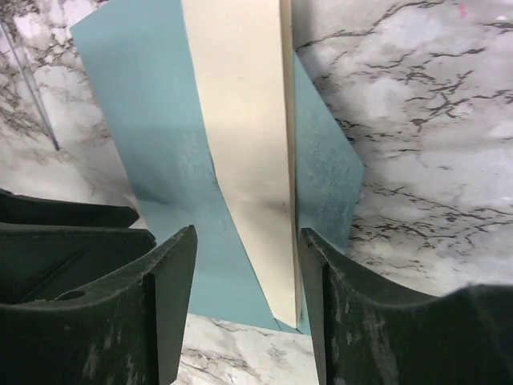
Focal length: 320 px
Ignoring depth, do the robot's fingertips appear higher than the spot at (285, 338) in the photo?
Yes.
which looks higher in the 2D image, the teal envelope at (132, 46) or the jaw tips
In the 2D image, the teal envelope at (132, 46) appears higher than the jaw tips.
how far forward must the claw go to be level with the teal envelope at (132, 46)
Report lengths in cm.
10.3 cm or so.
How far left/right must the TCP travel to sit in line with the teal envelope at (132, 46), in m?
Estimate: 0.068 m to the left.
